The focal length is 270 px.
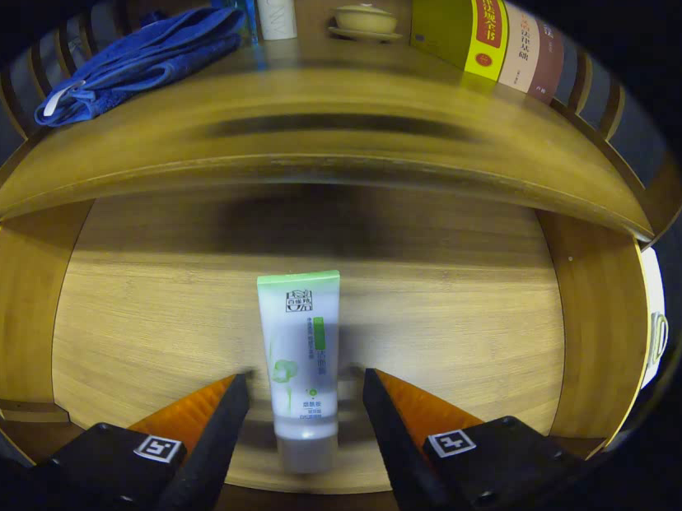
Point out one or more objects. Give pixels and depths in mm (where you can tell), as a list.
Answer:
- overhanging wooden countertop [314, 144]
- crumpled blue cloth [141, 62]
- wooden drawer floor [165, 313]: 163 mm

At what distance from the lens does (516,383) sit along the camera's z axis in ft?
0.52

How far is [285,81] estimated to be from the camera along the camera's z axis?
0.13m

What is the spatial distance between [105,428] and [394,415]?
120 mm

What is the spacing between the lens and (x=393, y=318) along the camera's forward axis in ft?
0.57

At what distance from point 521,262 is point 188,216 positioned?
30.1 cm

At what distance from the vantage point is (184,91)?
4.92 inches

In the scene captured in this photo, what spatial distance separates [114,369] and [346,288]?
0.651ft

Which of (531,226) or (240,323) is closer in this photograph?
(240,323)

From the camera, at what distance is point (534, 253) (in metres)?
0.21

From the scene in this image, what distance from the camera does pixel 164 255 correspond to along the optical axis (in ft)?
0.61

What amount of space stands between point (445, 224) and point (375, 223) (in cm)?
6.2

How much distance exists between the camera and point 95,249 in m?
0.18

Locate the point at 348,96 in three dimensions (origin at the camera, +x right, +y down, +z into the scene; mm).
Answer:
(7, -94, 116)

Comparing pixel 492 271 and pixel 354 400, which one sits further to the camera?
pixel 492 271

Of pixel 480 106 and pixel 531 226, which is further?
pixel 531 226

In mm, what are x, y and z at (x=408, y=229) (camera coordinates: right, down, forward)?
(53, -23, 206)

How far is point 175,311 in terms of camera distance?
0.17 m
